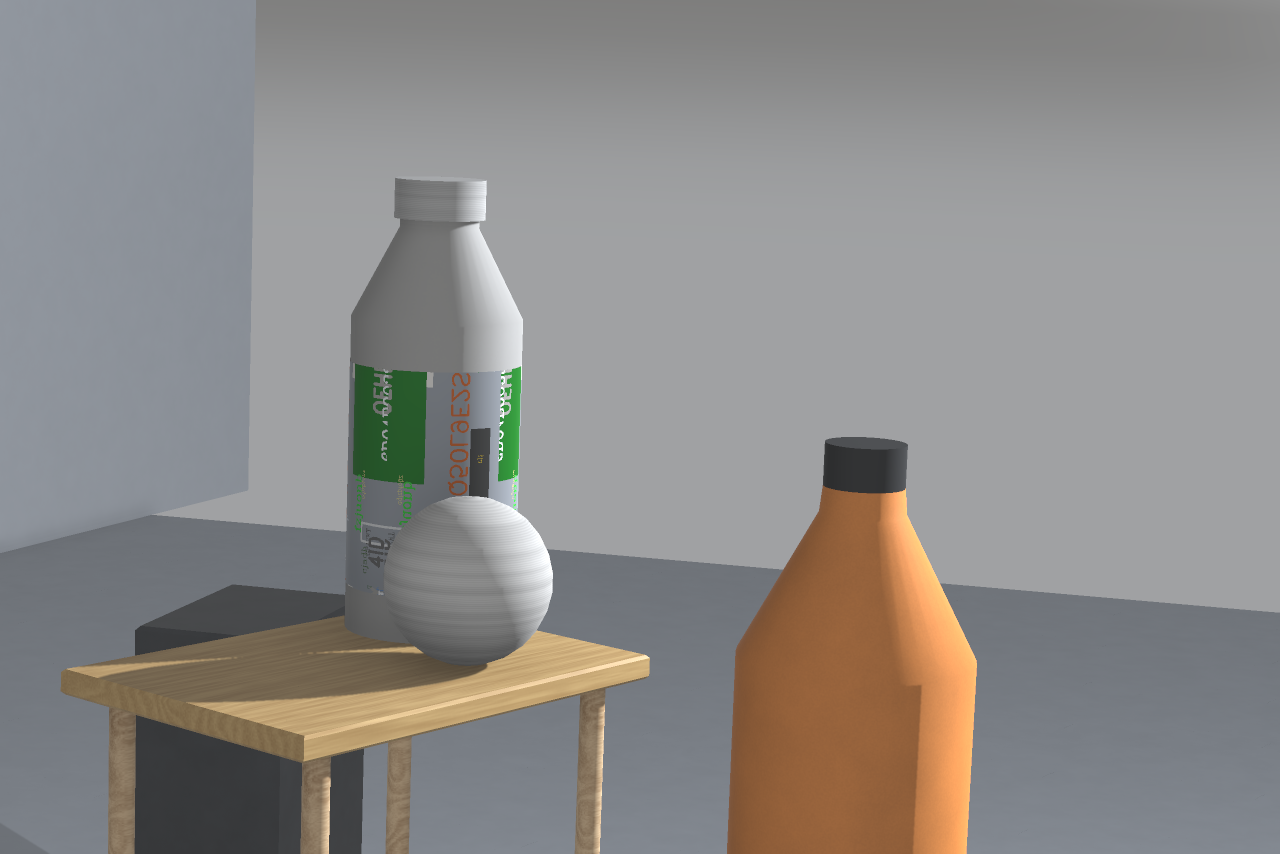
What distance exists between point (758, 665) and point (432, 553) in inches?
6.89

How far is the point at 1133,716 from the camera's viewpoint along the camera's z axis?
14.654ft

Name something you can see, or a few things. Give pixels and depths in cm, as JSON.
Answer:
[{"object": "ball", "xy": [468, 580], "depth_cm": 79.5}]

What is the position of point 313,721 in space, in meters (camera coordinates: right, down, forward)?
(-0.093, 0.084, 0.748)

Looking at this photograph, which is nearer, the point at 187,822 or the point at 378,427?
the point at 378,427

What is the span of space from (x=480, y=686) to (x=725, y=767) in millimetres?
3288

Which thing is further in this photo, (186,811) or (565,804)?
(565,804)

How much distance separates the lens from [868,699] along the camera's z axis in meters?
0.91

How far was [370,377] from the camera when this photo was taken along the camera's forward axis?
0.84 metres

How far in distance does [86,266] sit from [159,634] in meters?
3.22

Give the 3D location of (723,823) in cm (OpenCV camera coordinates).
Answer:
(12.0, 56.9, 375.1)

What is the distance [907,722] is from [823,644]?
4.0 centimetres

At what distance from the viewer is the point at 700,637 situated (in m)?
4.95

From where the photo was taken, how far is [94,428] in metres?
5.78

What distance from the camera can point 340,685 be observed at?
0.79 metres

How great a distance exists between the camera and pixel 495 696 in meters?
0.79

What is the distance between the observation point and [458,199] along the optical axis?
2.771ft

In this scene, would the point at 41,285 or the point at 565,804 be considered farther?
the point at 41,285
